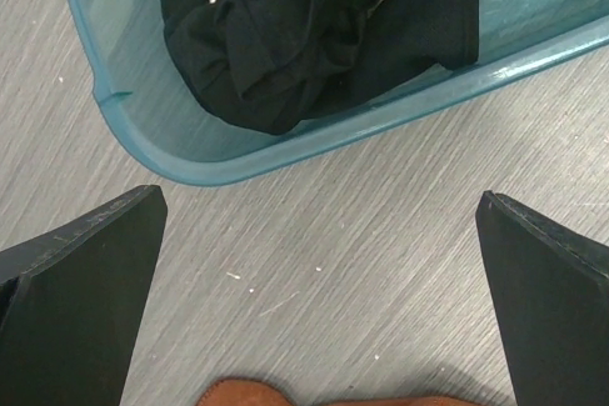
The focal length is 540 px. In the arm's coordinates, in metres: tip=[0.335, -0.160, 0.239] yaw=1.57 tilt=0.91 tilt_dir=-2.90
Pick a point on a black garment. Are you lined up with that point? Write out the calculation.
Black garment: pixel (269, 48)
Going straight down, the gripper lands at: (417, 166)
Error right in the image ≈ -0.060 m
Error up in the image ≈ 0.063 m
Image right, in the arm's axes = (cos(yaw), sin(yaw)) = (cos(1.57), sin(1.57)) = (0.001, 1.000)
Image up, in the arm's axes = (-sin(yaw), cos(yaw)) = (-1.000, 0.001)
Move = error right × image right + error up × image up = -0.060 × (0.001, 1.000) + 0.063 × (-1.000, 0.001) = (-0.063, -0.060) m
Target = tip + move = (0.335, -0.160) + (-0.063, -0.060) = (0.272, -0.220) m
Length of the move = √((-0.063)² + (-0.060)²) = 0.087 m
Lined up (within 0.02 m)? 0.087 ≥ 0.02, so no
